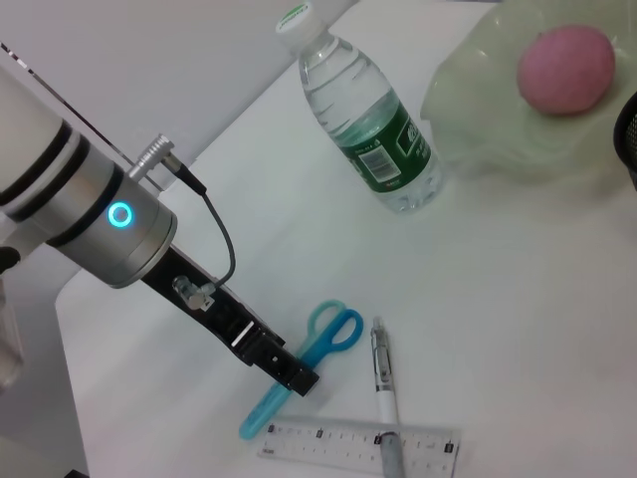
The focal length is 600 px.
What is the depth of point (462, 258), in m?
0.43
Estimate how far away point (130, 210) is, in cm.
33.7
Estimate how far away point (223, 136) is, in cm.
83.6
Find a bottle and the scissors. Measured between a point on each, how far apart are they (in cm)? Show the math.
Bottle: pixel (356, 107), depth ≈ 43.5 cm
Scissors: pixel (319, 344), depth ≈ 44.6 cm
Offset in the image plane ≈ 17.5 cm
Depth offset = 44.6 - 43.5 = 1.1 cm
Total distance = √(offset in the image plane² + depth offset²) = √(17.5² + 1.1²) = 17.5 cm
